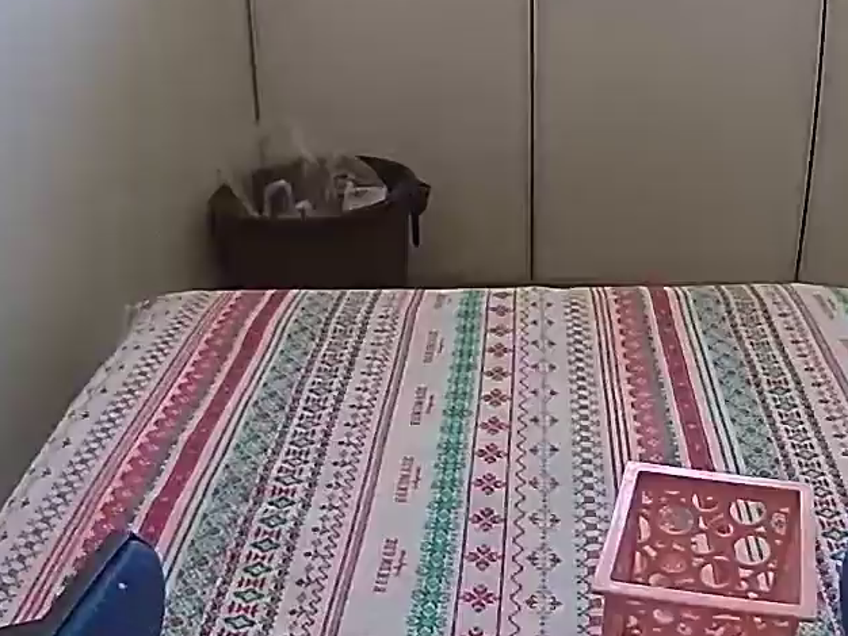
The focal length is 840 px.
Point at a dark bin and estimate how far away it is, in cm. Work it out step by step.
Pixel: (359, 246)
Edge pixels: (209, 221), (419, 221)
Size in the image = 419 − 209 = 210 px
Physical size ≈ 26.5 cm
Depth = focal length × physical size ÷ size in the image = 840 × 26.5 ÷ 210 = 106.0 cm
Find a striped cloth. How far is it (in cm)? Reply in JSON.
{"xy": [374, 490], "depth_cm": 47.1}
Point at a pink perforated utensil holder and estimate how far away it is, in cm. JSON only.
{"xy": [706, 558], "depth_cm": 32.5}
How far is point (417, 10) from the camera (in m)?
1.081
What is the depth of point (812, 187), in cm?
115.5
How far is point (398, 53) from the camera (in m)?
1.109
